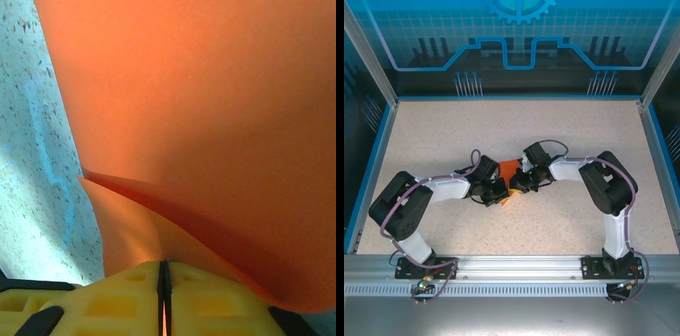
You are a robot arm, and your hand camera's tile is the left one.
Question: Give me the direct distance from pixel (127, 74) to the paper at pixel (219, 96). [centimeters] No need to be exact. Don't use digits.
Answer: Three centimetres

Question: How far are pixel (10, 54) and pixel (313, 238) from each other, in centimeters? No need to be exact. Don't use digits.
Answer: Thirteen centimetres

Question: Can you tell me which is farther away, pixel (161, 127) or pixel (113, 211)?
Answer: Pixel (113, 211)

